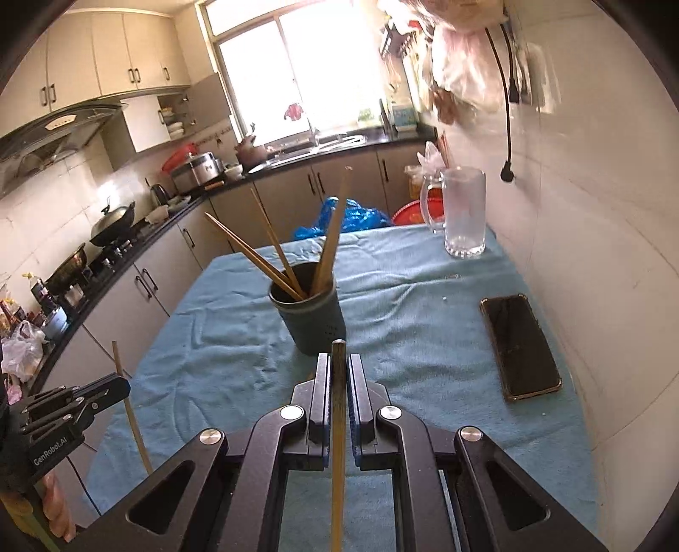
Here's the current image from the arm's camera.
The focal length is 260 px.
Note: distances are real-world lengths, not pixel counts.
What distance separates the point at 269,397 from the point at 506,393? 288 mm.
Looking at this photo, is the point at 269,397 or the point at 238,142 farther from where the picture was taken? The point at 238,142.
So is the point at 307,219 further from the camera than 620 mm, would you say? Yes.
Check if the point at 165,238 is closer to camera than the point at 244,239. Yes.
